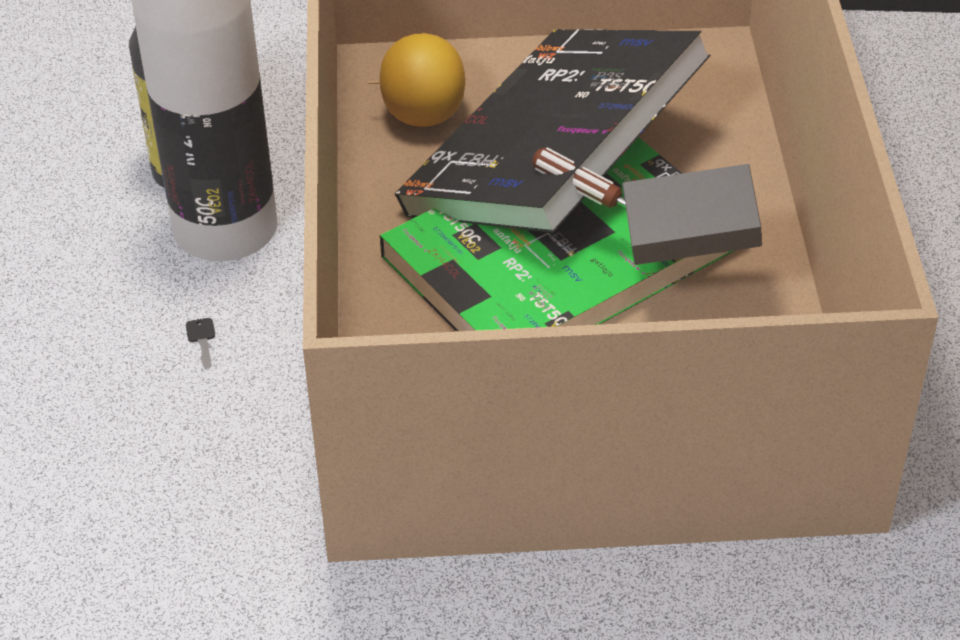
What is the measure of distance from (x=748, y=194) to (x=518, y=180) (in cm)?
18.5

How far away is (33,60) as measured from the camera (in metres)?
1.740

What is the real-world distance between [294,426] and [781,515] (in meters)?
0.369

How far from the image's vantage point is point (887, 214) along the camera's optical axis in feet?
4.177

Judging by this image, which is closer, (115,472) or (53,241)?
(115,472)

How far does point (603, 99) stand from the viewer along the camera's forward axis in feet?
5.093

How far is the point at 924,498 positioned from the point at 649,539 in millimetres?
206

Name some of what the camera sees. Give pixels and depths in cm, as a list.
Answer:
- key [201, 337]: 148.7 cm
- screwdriver [581, 179]: 148.1 cm

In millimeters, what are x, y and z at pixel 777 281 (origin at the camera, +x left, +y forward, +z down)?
(-240, 1522, -31)

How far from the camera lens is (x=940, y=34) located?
1.750m

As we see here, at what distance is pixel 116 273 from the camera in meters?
1.543

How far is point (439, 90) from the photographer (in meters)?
1.609

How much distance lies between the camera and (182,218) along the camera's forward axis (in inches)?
60.20

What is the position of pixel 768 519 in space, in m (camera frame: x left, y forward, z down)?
(-0.203, 1.329, 0.140)

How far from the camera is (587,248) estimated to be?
4.973 feet

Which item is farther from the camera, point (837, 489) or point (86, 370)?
point (86, 370)

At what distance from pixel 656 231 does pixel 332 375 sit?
0.346 m

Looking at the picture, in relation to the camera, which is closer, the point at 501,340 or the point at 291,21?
the point at 501,340
